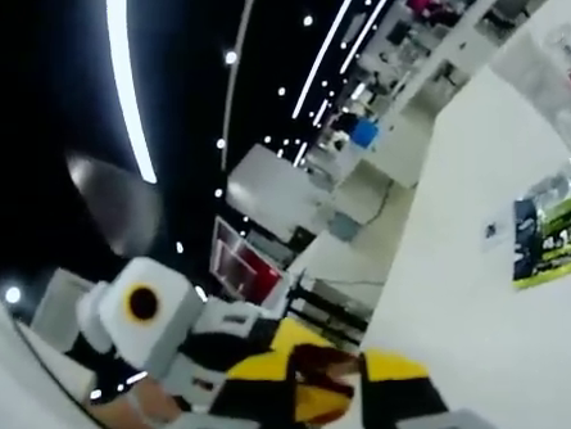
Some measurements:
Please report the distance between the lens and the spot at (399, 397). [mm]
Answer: I'd estimate 77 millimeters.
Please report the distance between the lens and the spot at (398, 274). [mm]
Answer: I'd estimate 551 millimeters.
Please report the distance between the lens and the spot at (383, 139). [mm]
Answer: I'd estimate 2676 millimeters.
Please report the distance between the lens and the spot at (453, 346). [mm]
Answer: I'd estimate 264 millimeters.
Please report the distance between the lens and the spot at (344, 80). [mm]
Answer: I'd estimate 5200 millimeters.
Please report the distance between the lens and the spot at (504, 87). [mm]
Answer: I'd estimate 465 millimeters.
